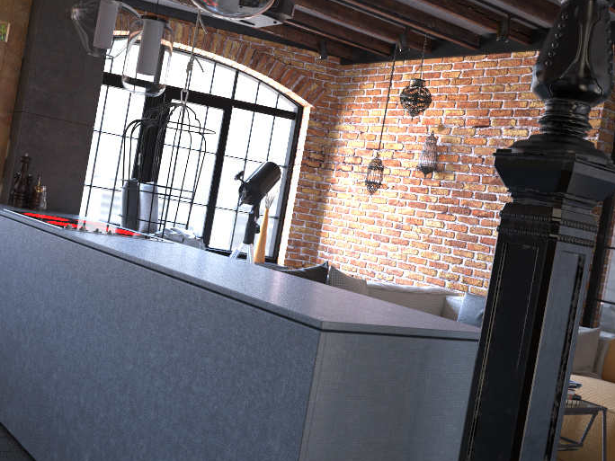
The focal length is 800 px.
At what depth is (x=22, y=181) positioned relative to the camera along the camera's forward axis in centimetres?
404

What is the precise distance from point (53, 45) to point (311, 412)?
3.16 meters

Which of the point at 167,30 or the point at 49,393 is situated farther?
the point at 167,30

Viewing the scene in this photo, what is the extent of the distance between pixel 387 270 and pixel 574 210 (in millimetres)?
5365

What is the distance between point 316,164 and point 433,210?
5.27 ft

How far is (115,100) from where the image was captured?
43.8 m

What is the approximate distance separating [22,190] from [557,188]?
3117 millimetres

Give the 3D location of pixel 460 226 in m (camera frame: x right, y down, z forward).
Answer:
(1.22, -0.04, 6.44)

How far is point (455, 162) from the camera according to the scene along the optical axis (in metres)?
6.57

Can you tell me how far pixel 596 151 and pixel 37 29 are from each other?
3.35 m

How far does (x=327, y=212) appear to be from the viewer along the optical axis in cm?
777

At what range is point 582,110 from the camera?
1683 mm

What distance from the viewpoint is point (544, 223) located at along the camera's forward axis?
164 cm

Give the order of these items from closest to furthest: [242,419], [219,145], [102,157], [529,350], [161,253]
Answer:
1. [529,350]
2. [242,419]
3. [161,253]
4. [219,145]
5. [102,157]

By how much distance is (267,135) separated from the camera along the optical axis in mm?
45305

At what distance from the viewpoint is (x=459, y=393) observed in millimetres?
2011

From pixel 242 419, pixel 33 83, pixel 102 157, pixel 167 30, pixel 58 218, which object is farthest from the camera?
pixel 102 157

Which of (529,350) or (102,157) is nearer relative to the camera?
(529,350)

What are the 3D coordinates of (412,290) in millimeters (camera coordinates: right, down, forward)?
(768, 442, 5911)

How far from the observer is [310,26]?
6700mm

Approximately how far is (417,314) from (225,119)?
5.86 meters

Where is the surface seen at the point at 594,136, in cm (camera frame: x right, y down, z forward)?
(199, -66, 560)

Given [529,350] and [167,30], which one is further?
[167,30]
